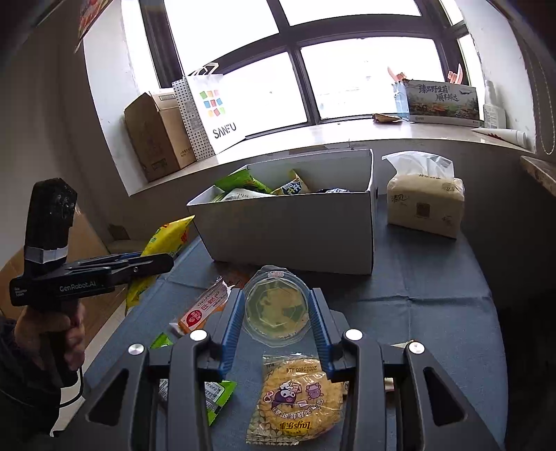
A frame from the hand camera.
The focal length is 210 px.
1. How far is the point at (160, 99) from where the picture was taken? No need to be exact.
About 25 in from the camera.
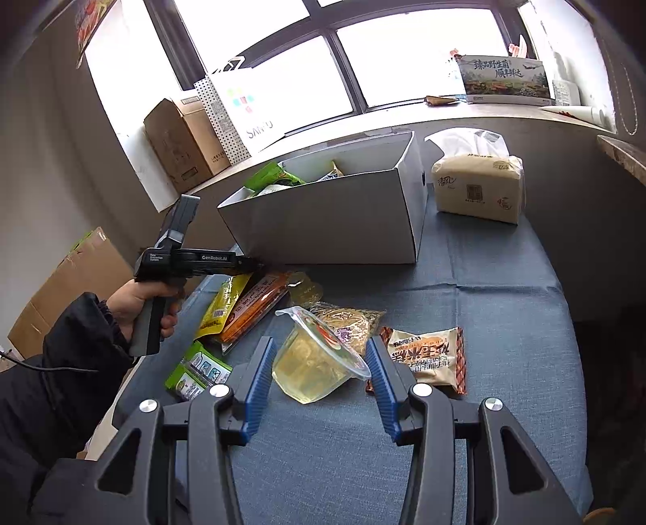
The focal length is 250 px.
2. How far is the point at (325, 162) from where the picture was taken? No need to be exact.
About 18 in from the camera.
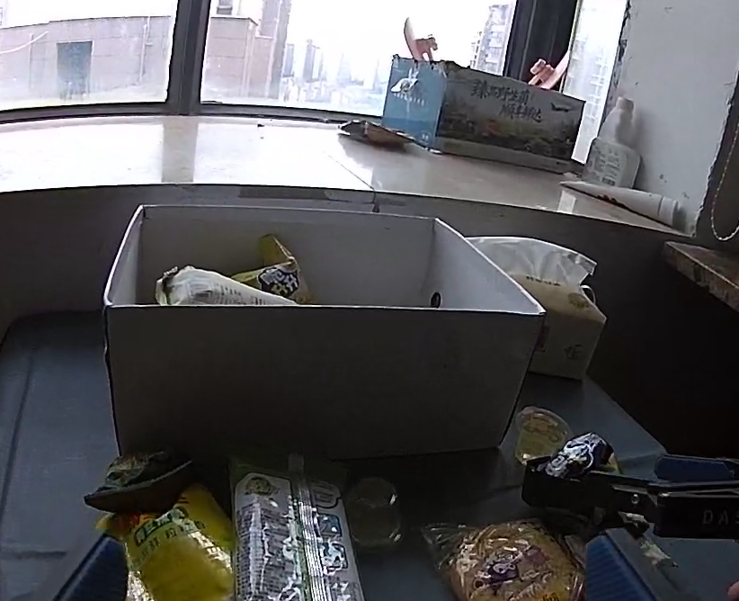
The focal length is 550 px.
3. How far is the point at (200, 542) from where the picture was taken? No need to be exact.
About 10 in from the camera.
